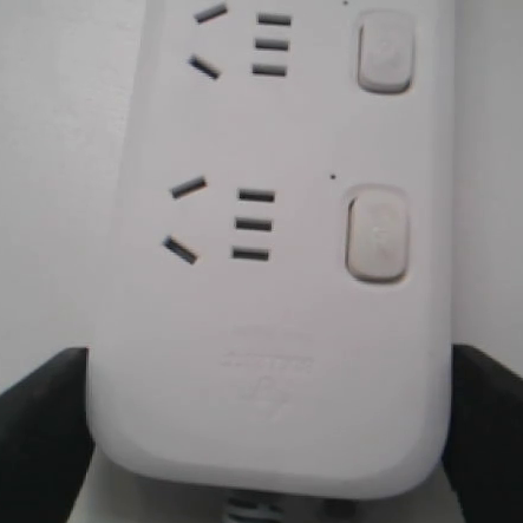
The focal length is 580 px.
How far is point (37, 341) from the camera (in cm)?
14.0
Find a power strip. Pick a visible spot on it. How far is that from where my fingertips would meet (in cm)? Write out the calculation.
Where the fingertips would meet: pixel (271, 412), depth ≈ 12.0 cm
Power strip: pixel (272, 347), depth ≈ 10.9 cm
Forward = object depth - fingertip depth = 10.9 - 12.0 = -1.1 cm
Right of the fingertips ≈ 0.0 cm
Down from the fingertips ≈ -1.5 cm
Straight-line distance = √(forward² + right² + down²) = √((-1.1)² + 0.0² + (-1.5)²) = 1.9 cm
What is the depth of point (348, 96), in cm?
12.6
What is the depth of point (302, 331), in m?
0.110
